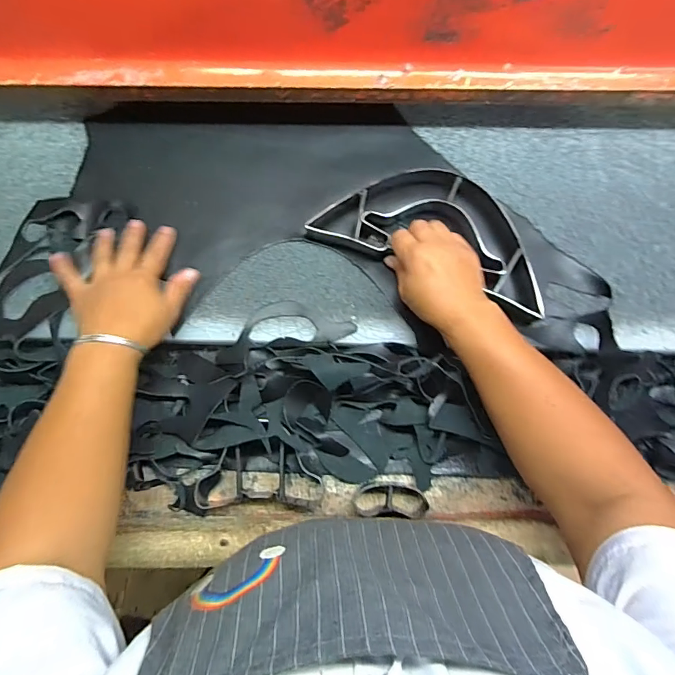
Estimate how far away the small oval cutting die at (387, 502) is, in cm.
45.7
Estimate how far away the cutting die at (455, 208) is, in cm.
49.0
